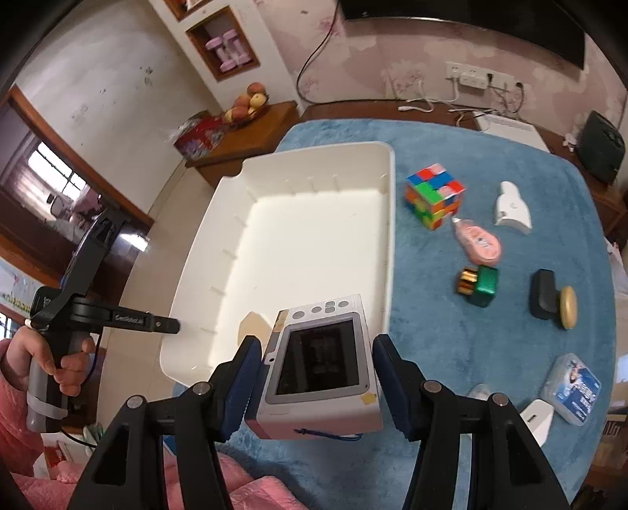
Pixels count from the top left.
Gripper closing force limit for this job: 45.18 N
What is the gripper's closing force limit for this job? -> 45.18 N
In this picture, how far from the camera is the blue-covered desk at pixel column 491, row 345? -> 0.214 meters.
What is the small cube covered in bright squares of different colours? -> A puzzle cube
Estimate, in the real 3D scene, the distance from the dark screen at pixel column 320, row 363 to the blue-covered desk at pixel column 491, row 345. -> 0.225 meters.
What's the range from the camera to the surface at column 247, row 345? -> 0.103 meters.
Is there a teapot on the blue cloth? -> No, there is no teapot on the blue cloth.
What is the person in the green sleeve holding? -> The sleeve is pink; they hold a black gripper device.
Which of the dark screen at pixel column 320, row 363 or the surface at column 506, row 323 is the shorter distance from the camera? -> The dark screen at pixel column 320, row 363.
